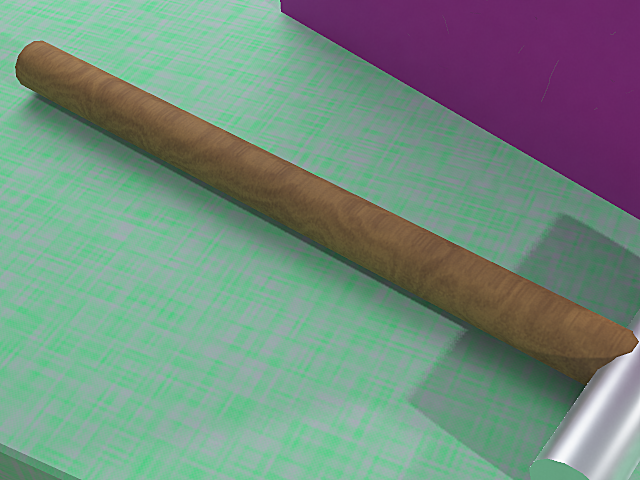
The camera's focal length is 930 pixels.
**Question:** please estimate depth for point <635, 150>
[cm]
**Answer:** From the look of it, point <635, 150> is 37.6 cm from the camera.

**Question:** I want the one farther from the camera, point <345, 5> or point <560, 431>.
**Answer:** Of point <345, 5> and point <560, 431>, the camera is farther from point <345, 5>.

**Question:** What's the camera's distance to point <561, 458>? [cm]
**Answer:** Point <561, 458> lies at roughly 28.7 cm from the camera.

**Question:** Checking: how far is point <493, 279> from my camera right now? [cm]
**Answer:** The camera is separated from point <493, 279> by 33.9 cm.

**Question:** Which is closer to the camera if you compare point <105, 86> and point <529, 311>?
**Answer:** Point <105, 86> and point <529, 311> differ in depth, and the closer of them is point <529, 311>.

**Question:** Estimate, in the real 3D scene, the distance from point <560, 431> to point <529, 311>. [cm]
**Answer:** The straight-line distance between point <560, 431> and point <529, 311> is 4.8 cm.

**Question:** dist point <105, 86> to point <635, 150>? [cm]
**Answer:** The real-world distance between point <105, 86> and point <635, 150> is approximately 23.5 cm.

